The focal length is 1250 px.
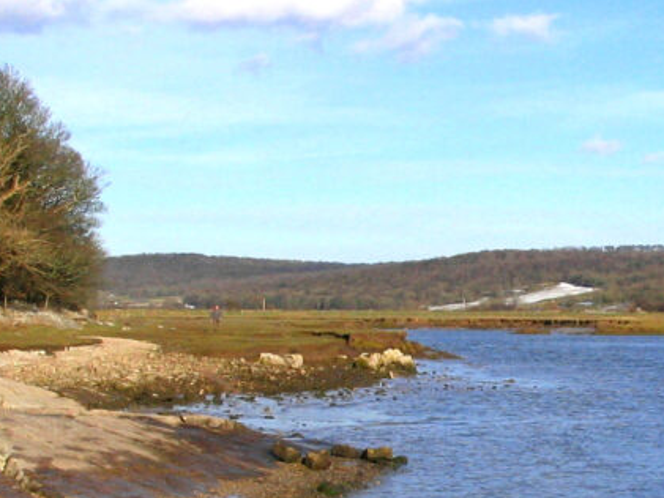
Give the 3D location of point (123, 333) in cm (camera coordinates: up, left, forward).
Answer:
(-324, 784, 4886)

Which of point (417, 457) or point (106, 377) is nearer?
point (417, 457)

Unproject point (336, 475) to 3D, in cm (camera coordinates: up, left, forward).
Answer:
(-371, -8, 2053)

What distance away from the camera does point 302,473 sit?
20243 millimetres

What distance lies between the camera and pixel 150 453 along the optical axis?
18594 mm

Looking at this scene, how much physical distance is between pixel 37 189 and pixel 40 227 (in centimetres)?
202

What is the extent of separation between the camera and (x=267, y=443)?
22614 millimetres

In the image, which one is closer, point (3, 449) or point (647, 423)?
point (3, 449)

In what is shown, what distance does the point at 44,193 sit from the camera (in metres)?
54.9

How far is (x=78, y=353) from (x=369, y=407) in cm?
809

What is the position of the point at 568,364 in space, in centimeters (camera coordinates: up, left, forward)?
(-577, -1177, 6154)

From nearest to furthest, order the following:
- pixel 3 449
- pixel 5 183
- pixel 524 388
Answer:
pixel 3 449
pixel 524 388
pixel 5 183

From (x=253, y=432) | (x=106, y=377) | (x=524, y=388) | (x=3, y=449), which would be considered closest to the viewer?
(x=3, y=449)

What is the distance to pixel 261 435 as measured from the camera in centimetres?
2349

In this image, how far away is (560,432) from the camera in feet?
96.9

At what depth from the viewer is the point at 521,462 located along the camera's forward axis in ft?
77.8

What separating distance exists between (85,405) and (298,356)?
21021mm

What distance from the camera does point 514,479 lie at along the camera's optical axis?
69.7 feet

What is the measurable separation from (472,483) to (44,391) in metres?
8.51

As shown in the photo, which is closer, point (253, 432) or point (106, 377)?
point (253, 432)

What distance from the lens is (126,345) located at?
40726 millimetres

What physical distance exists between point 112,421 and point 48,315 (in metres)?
34.2

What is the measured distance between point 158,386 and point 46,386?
486 cm
